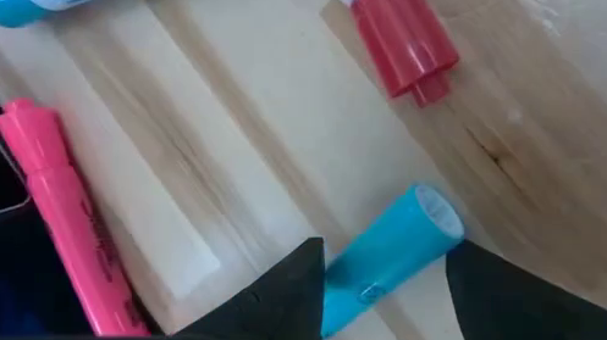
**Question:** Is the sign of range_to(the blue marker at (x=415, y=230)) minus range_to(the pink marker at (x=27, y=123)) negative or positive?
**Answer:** Negative.

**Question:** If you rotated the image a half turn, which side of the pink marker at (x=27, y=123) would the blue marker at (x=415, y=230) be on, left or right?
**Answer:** Left.

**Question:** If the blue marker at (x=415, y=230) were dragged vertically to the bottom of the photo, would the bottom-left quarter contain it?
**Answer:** No.

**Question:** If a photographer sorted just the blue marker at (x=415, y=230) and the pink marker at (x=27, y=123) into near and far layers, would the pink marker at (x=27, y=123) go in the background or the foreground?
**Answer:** The background.

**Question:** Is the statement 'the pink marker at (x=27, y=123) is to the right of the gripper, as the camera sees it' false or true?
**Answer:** False.

